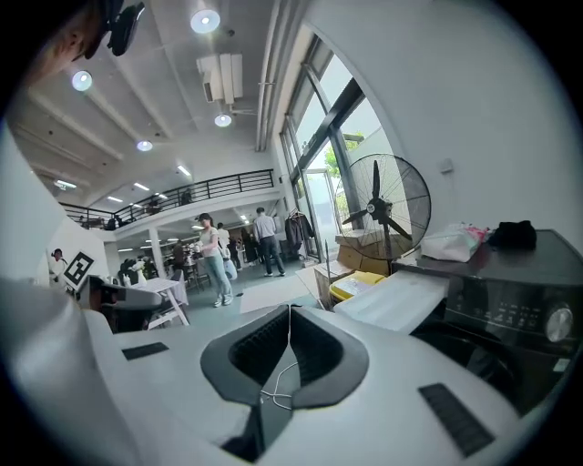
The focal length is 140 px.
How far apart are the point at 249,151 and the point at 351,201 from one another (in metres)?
5.349

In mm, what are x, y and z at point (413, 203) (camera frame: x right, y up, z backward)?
(803, 216, -718)

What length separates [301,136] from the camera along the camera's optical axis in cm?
329.3

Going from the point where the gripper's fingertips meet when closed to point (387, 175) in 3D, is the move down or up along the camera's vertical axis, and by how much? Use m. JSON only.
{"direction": "up", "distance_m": 0.495}

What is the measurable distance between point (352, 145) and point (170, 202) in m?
6.565

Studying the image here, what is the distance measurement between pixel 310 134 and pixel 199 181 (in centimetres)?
471.1

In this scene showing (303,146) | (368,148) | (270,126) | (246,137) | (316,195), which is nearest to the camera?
(368,148)

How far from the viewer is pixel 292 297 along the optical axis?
81.65 inches

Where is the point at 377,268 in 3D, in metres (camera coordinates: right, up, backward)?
(0.946, -0.349, -1.342)

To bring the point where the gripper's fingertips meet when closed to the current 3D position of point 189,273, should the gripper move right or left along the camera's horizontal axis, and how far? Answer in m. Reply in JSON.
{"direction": "left", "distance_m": 3.307}

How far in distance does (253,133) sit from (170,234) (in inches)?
230.23

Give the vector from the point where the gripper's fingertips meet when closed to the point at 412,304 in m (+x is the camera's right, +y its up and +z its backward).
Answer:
(0.285, -0.104, -0.129)

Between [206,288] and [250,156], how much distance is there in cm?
534.9

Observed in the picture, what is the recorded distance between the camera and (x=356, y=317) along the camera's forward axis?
269 millimetres

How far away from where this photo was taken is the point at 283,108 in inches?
132.39

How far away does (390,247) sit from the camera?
95.1 centimetres

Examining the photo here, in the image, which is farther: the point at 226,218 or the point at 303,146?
the point at 226,218

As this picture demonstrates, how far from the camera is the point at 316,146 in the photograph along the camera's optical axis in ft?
8.343

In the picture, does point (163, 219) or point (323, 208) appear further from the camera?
point (163, 219)

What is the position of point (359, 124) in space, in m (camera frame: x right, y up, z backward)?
(0.962, 1.577, -1.504)

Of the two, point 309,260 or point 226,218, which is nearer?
point 309,260

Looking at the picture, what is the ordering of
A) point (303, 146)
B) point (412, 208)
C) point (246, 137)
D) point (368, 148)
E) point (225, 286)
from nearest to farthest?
1. point (412, 208)
2. point (368, 148)
3. point (225, 286)
4. point (303, 146)
5. point (246, 137)

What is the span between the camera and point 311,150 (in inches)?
107.86

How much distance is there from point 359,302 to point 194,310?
2898 millimetres

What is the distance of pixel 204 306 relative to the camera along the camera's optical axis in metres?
2.213

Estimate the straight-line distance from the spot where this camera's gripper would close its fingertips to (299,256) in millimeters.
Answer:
4617

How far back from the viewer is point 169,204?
4.514m
